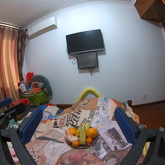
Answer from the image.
Q1. Give an estimate of the distance between the spot at (9, 79) and the newspaper-print cloth at (47, 147). (Unit: m) Use a full sentence.
A1. The estimated distance from the newspaper-print cloth at (47, 147) to the spot at (9, 79) is 1.84 metres.

Q2. Roughly how far is the spot at (89, 107) from the spot at (111, 153) in the actual scene in m? Use a full sentence.
A2. Taking depth into account, the spot at (89, 107) and the spot at (111, 153) are 0.54 metres apart.

Q3. From this vantage point, how far off is the spot at (26, 51) in m? Use a full sentence.
A3. The picture puts the spot at (26, 51) at a depth of 1.93 metres.

